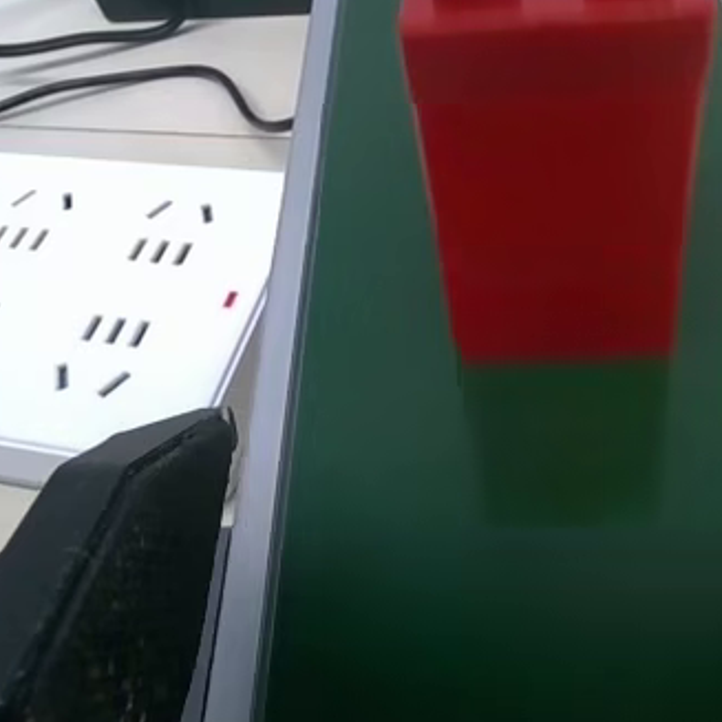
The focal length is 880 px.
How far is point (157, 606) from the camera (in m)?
0.076
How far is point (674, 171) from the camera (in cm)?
10.0
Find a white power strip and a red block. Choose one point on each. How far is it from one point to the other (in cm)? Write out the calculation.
White power strip: pixel (76, 301), depth: about 21.9 cm
Red block: pixel (557, 54), depth: about 9.1 cm
Offset in the image plane: about 10.9 cm
Depth offset = 21.9 - 9.1 = 12.8 cm
Total distance = sqrt(offset in the image plane^2 + depth offset^2) = sqrt(10.9^2 + 12.8^2) = 16.8 cm
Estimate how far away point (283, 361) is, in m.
0.132
